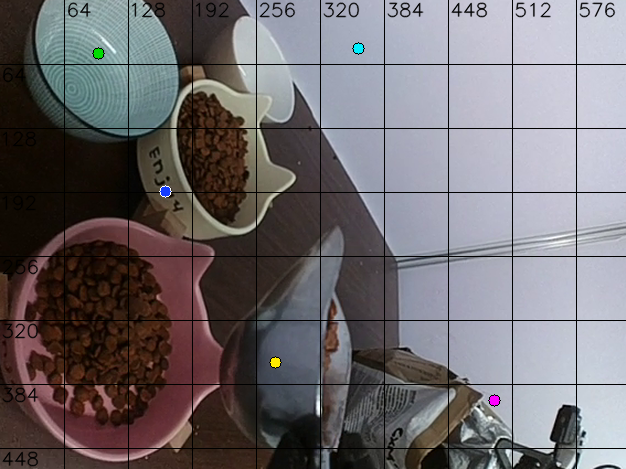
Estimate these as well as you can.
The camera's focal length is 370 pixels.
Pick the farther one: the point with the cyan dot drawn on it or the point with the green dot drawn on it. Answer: Between the point with the cyan dot drawn on it and the point with the green dot drawn on it, the object deeper in the scene is the point with the cyan dot drawn on it.
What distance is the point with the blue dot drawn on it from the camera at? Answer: Seen from the camera, the point with the blue dot drawn on it lies at a depth of 0.239 metres.
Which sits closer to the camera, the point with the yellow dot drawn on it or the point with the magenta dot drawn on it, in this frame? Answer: Looking at the point with the yellow dot drawn on it and the point with the magenta dot drawn on it, what sits nearer the lens is the point with the yellow dot drawn on it.
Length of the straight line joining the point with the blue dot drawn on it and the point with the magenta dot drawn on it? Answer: The distance from the point with the blue dot drawn on it to the point with the magenta dot drawn on it is 0.923 metres.
